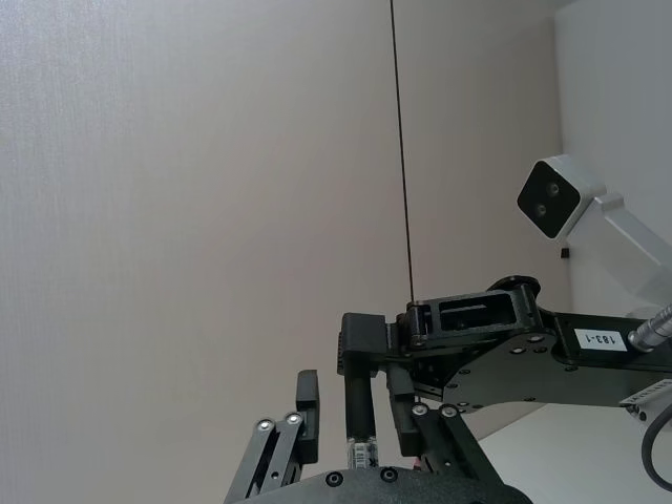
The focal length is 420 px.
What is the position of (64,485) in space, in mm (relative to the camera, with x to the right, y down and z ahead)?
(-203, 179, 305)

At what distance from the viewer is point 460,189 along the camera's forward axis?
1.917ft

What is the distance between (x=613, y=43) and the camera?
660mm

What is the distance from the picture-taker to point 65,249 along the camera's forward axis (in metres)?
0.31

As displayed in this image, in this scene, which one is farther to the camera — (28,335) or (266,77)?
(266,77)

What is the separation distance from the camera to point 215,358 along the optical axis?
376 mm

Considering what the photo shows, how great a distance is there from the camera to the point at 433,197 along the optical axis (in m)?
0.55

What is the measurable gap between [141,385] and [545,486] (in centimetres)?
46.8

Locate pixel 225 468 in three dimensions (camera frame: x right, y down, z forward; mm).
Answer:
(-103, 205, 377)

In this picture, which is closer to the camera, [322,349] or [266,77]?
[266,77]

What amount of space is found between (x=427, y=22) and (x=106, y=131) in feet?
1.41

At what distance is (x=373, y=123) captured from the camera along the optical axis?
49.3 centimetres

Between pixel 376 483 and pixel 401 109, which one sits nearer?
pixel 376 483

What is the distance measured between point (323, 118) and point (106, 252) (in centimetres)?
25.5

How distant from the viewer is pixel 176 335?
1.169 feet

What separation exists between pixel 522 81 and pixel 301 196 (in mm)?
476

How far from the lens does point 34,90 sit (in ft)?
0.99

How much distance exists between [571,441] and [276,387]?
18.15 inches

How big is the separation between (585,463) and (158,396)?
536 mm

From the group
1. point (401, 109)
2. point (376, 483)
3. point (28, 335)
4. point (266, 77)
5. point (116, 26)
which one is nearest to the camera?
point (376, 483)

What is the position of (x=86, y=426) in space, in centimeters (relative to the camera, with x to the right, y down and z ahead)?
(-19.3, 13.9, 31.5)

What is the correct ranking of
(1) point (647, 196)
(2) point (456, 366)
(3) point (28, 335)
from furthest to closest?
(1) point (647, 196) > (3) point (28, 335) > (2) point (456, 366)

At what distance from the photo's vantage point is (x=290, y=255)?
0.42m
